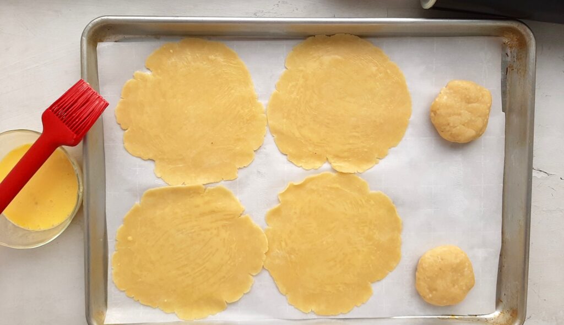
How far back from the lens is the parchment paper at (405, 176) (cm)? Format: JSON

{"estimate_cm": 57.4}

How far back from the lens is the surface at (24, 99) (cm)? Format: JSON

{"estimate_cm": 56.4}

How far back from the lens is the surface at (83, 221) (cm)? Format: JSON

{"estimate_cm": 56.5}

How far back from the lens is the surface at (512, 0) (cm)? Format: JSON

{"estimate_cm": 53.4}

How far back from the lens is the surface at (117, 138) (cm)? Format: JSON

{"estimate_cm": 56.0}

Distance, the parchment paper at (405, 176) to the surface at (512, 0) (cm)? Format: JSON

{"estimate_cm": 19.7}

